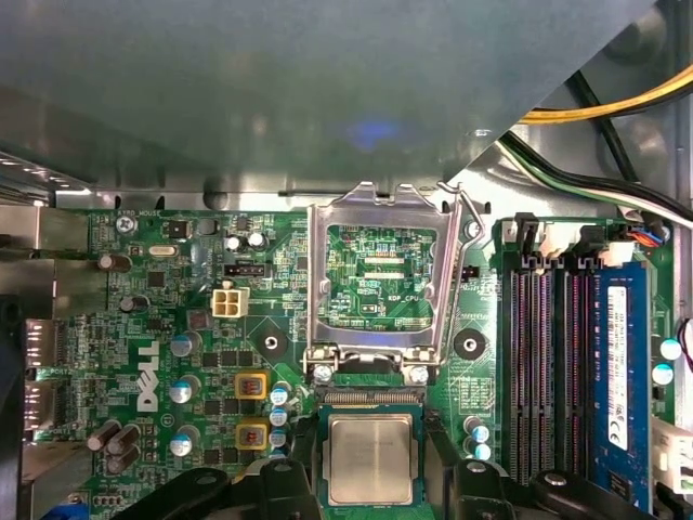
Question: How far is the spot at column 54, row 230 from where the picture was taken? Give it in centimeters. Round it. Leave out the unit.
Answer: 14

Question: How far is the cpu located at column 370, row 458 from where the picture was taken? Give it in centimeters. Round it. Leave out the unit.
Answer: 15

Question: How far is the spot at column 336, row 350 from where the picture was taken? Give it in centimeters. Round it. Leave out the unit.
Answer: 16

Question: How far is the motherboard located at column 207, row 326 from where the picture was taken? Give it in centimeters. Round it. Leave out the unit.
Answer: 16

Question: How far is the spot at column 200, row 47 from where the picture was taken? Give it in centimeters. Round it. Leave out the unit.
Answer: 6

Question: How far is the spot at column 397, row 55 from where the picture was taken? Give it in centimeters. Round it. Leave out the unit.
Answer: 6

